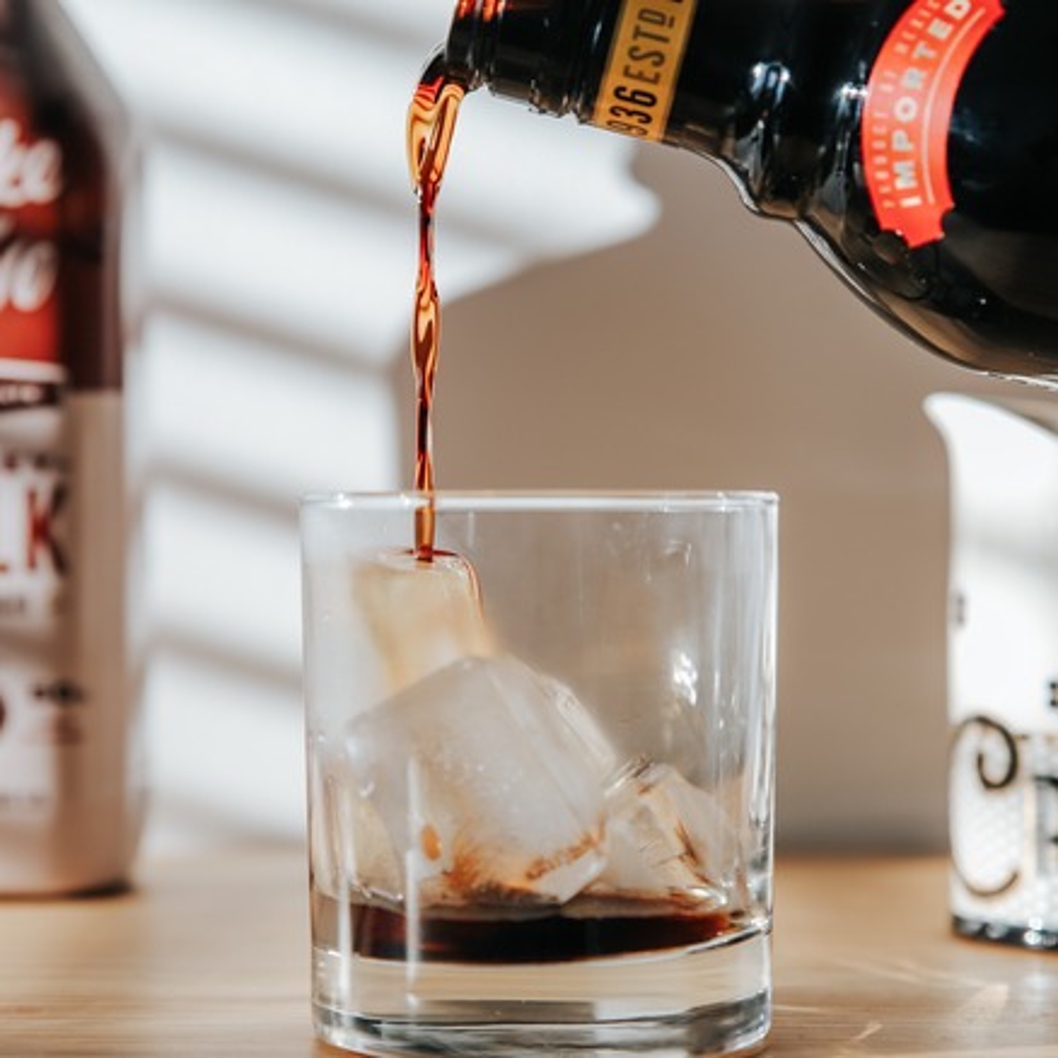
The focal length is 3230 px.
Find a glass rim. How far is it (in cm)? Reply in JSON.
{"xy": [547, 498], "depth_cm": 56.4}
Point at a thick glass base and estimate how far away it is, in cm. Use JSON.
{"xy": [551, 1006], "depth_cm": 55.0}
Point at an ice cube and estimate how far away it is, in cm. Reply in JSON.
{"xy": [486, 783], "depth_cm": 55.9}
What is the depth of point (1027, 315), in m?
0.591
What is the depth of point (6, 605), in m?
0.726
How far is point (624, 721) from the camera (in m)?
0.565
